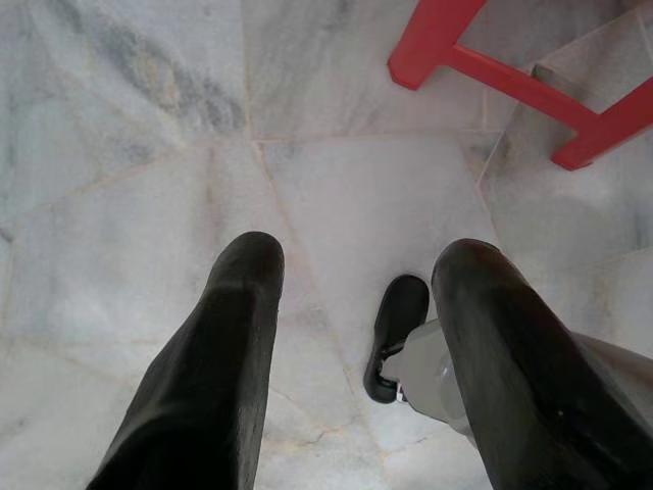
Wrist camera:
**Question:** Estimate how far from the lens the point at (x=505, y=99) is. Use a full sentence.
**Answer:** The camera is separated from the point at (x=505, y=99) by 63.9 cm.

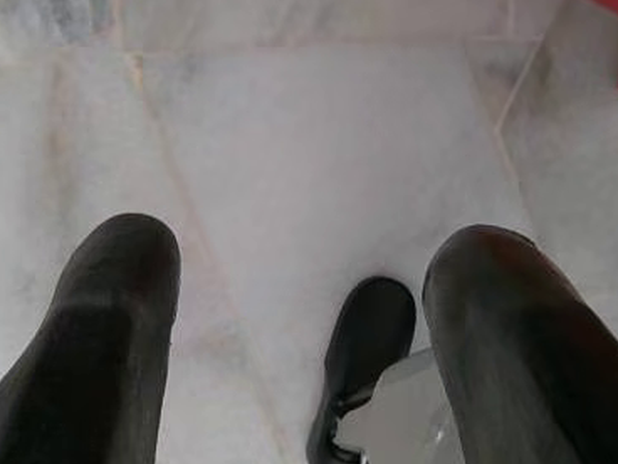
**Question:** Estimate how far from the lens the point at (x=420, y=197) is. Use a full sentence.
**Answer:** The camera is separated from the point at (x=420, y=197) by 65.1 cm.

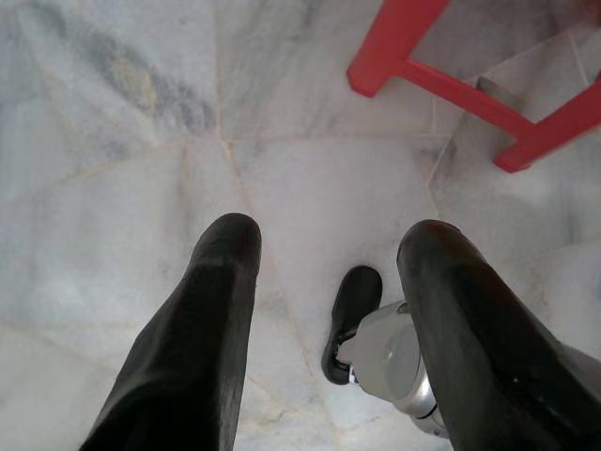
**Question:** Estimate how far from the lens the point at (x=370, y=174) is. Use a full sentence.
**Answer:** The camera is separated from the point at (x=370, y=174) by 64.7 cm.

